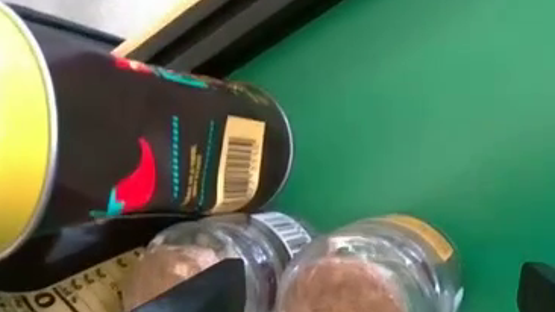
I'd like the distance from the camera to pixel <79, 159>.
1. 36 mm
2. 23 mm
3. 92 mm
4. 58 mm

3

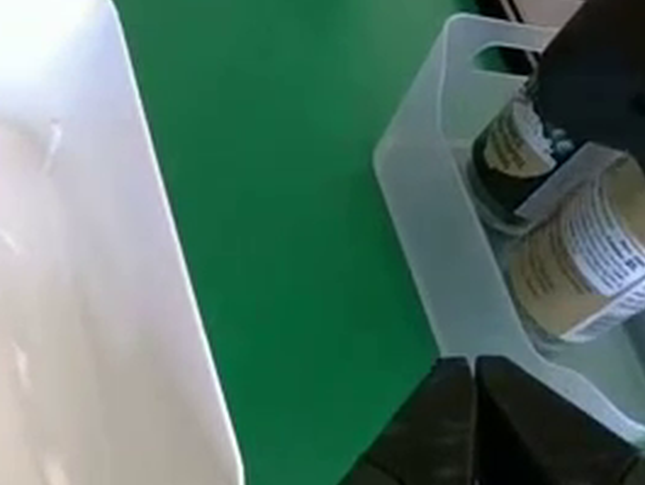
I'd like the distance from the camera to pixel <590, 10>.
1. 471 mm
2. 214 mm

2

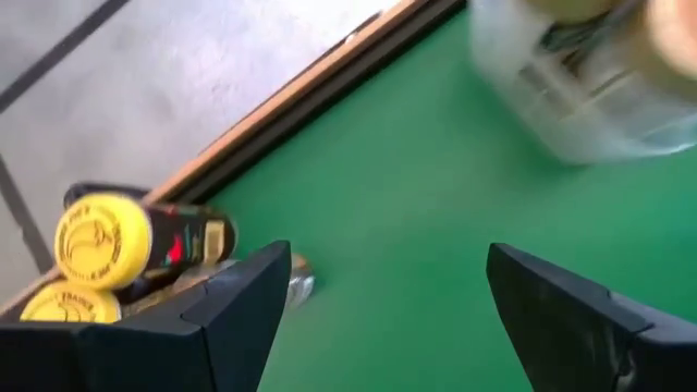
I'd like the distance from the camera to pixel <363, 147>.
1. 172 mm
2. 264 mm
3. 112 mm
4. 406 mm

2

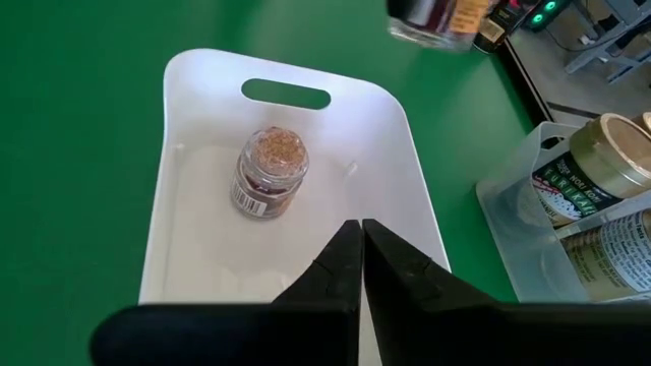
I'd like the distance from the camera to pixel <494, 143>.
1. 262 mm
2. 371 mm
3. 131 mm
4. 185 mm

2

